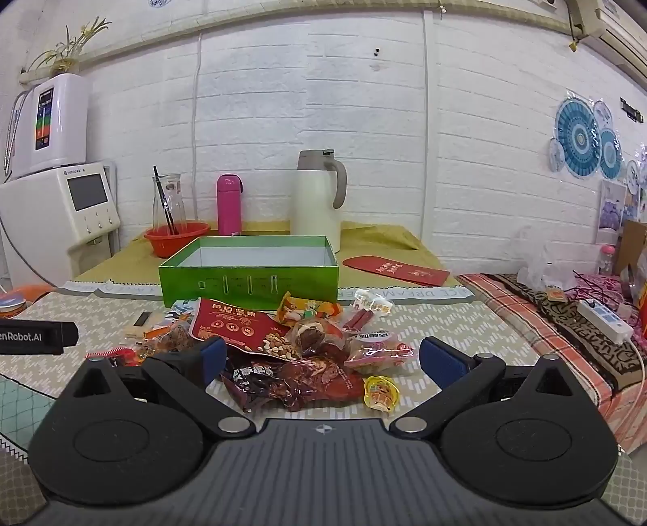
The offset in depth of the point at (x=99, y=215) relative to the point at (x=413, y=283) is 12.4 cm.
distance from the point at (x=99, y=215) to the point at (x=413, y=283) is roughly 86.4 cm
The distance separating the point at (x=337, y=209) and the point at (x=207, y=30) is roughly 69.4 cm.
The point at (x=207, y=30) has a depth from the camera of 65.5 cm.
In the depth comparison of the point at (x=298, y=289) and the point at (x=72, y=267), the closer one is the point at (x=298, y=289).
